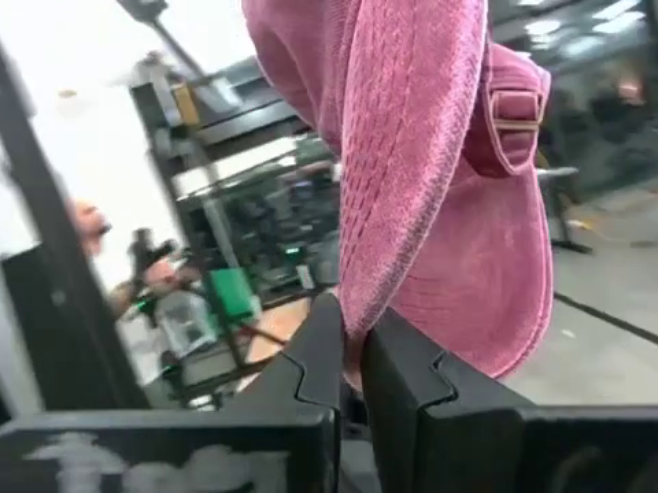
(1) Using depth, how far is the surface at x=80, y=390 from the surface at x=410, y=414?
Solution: The Euclidean distance from the surface at x=80, y=390 to the surface at x=410, y=414 measures 4.02 metres.
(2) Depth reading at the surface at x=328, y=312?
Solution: In camera coordinates, the surface at x=328, y=312 has a depth of 0.09 metres.
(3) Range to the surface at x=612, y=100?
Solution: Relative to the camera, the surface at x=612, y=100 sits at a depth of 4.46 metres.
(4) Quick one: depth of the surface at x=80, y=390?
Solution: Measured from the camera, the surface at x=80, y=390 is 3.40 metres away.
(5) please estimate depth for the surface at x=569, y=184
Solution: The distance from the camera to the surface at x=569, y=184 is 4.61 metres.
